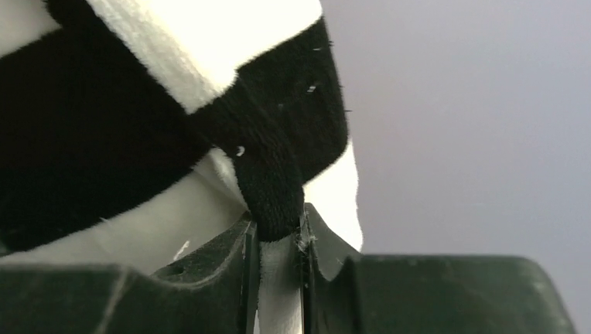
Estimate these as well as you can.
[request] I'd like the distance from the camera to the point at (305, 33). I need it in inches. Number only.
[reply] 5.7
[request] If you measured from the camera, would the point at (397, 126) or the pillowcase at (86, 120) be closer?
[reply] pillowcase at (86, 120)
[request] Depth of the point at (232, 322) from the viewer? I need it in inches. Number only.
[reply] 2.9
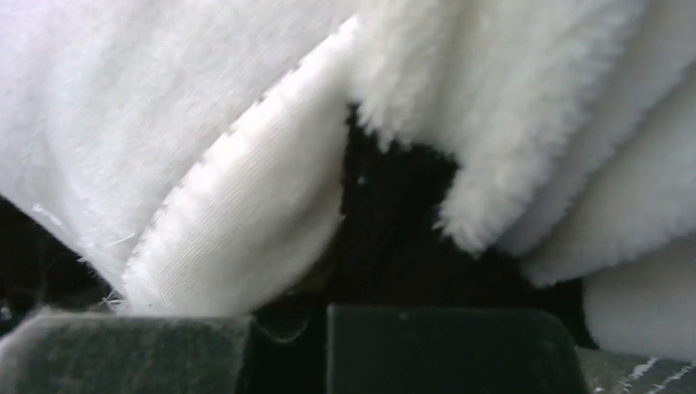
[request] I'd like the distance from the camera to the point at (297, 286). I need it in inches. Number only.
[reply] 3.6
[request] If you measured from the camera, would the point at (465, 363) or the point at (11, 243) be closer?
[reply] point at (465, 363)
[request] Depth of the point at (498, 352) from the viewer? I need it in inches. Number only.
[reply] 1.2
